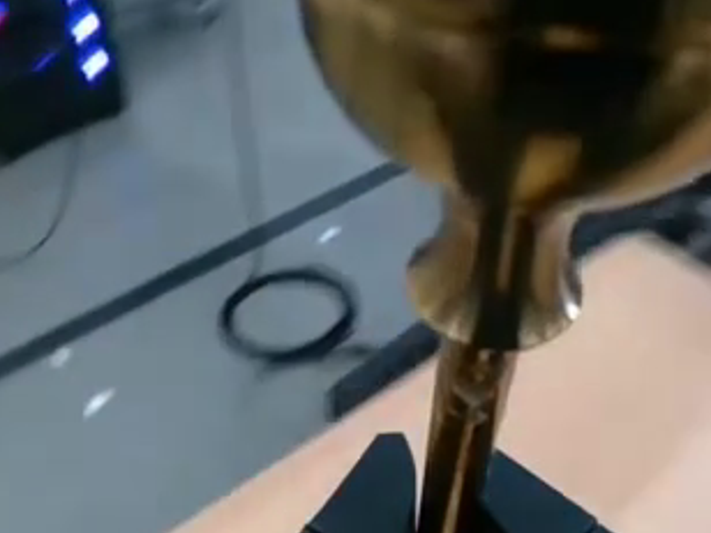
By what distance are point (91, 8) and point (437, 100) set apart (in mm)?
2463

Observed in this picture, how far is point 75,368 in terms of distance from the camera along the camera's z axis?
1.594 m

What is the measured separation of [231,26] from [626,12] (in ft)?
9.565

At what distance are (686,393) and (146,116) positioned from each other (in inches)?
87.56

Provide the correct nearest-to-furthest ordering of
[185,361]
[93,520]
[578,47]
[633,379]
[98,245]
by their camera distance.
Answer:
[578,47], [633,379], [93,520], [185,361], [98,245]

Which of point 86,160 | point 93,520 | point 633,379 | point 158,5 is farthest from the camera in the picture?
point 158,5

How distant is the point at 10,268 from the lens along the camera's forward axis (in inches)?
72.14

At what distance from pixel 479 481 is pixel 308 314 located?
161.6 cm

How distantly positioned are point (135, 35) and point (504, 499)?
9.503ft

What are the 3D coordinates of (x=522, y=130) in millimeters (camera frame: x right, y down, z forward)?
(11, -9, 52)

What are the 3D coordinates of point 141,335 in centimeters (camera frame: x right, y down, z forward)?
(-47.8, 15.6, 166.1)

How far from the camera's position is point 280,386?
5.087 ft

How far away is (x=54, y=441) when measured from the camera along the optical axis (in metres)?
1.452

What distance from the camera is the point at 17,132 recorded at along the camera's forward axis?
2.201 metres

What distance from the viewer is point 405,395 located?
0.330 m

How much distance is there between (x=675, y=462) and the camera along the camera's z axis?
0.998ft

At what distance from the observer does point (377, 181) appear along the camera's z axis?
82.25 inches

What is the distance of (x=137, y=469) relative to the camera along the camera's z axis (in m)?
1.403

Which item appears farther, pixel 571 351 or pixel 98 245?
pixel 98 245

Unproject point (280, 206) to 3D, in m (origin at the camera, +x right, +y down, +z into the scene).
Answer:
(-0.200, -0.156, 2.010)

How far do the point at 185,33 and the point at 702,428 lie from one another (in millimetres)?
2701

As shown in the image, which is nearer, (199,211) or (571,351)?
(571,351)

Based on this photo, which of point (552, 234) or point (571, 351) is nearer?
point (552, 234)
